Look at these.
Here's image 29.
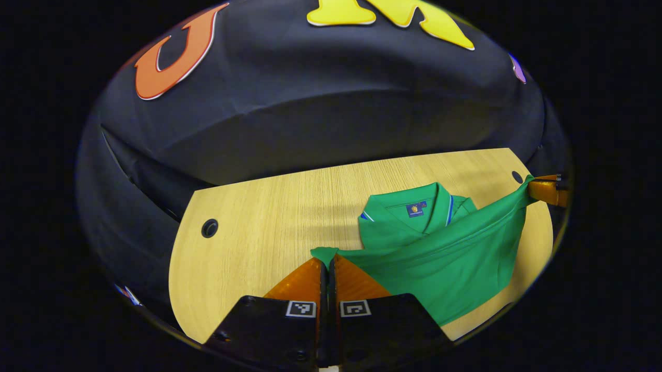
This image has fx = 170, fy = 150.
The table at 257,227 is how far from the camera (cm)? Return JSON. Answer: {"result_cm": 28.1}
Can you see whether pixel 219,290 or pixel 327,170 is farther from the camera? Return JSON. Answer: {"result": "pixel 327,170"}
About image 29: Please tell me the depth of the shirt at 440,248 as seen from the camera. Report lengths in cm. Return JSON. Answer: {"result_cm": 18.6}
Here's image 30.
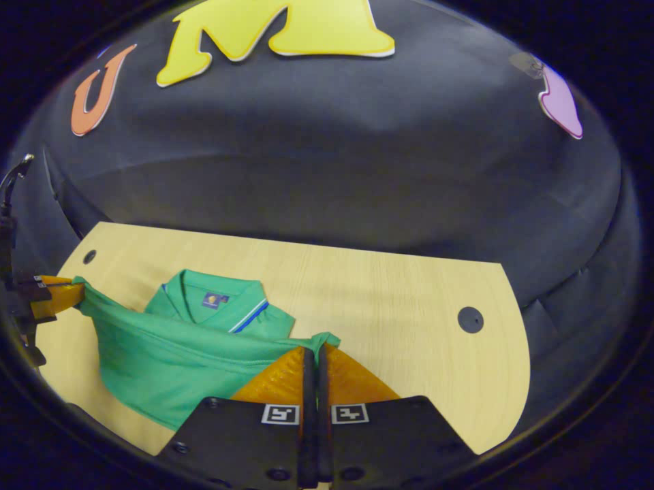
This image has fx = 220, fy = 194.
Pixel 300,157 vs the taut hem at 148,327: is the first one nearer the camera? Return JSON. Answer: {"result": false}
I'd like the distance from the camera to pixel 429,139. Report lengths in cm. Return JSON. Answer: {"result_cm": 22.4}
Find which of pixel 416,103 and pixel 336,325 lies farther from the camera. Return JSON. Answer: {"result": "pixel 336,325"}
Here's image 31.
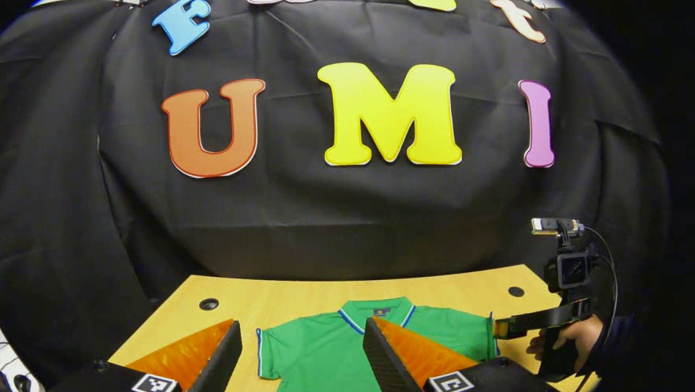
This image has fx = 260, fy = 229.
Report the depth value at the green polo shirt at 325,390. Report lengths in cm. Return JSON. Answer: {"result_cm": 28.4}
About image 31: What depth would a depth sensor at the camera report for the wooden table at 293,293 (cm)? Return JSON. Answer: {"result_cm": 57.7}
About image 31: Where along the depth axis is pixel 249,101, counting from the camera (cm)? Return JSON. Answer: {"result_cm": 55.3}
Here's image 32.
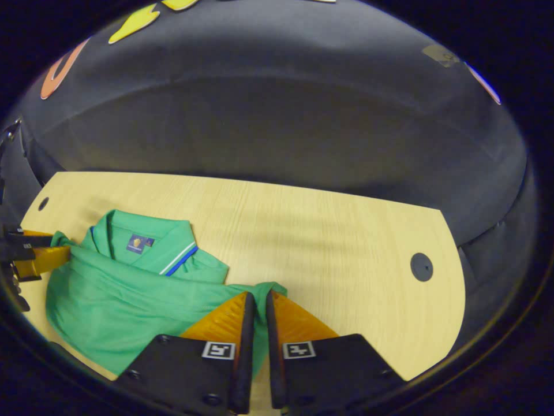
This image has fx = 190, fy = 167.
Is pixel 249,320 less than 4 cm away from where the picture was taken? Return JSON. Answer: {"result": false}
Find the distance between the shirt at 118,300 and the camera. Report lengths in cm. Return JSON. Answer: {"result_cm": 12.3}
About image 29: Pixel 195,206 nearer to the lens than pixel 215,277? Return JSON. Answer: {"result": false}
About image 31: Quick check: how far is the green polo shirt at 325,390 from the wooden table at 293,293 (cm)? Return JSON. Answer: {"result_cm": 32.1}
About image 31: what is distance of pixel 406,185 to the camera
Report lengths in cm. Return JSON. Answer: {"result_cm": 58.8}
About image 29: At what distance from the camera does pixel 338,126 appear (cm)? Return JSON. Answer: {"result_cm": 28.9}
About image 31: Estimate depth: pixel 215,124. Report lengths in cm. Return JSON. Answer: {"result_cm": 55.1}
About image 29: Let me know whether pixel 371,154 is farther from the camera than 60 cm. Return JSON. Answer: {"result": false}
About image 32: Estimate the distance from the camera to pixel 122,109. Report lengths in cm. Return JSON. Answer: {"result_cm": 17.0}
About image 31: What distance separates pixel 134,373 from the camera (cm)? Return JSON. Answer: {"result_cm": 4.2}
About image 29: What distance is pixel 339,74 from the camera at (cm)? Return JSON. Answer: {"result_cm": 20.2}
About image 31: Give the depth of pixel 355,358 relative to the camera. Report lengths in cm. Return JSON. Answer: {"result_cm": 36.2}
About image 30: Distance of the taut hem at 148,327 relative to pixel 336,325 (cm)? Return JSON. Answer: {"result_cm": 24.8}
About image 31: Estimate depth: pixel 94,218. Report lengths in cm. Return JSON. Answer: {"result_cm": 44.4}
